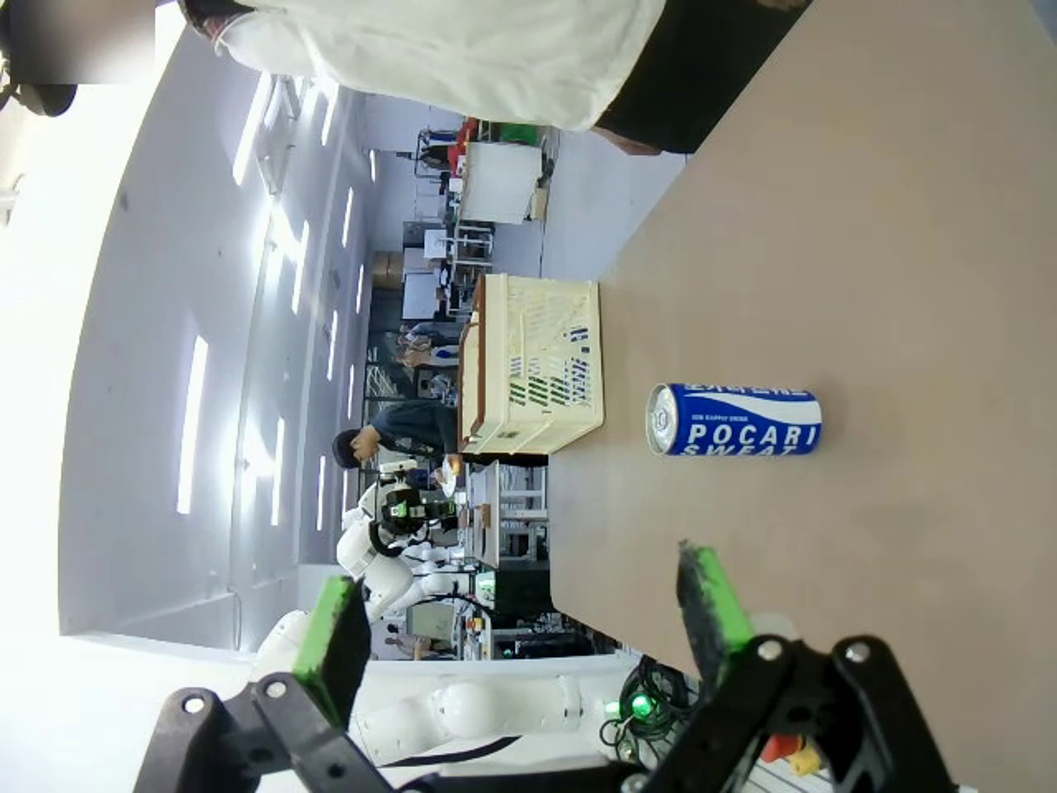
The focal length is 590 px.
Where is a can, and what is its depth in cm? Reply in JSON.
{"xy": [691, 420], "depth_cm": 40.7}
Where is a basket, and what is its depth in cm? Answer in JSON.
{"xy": [530, 346], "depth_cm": 95.3}
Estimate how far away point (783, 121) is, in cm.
47.3
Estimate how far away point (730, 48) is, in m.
0.602
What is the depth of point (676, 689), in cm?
91.0
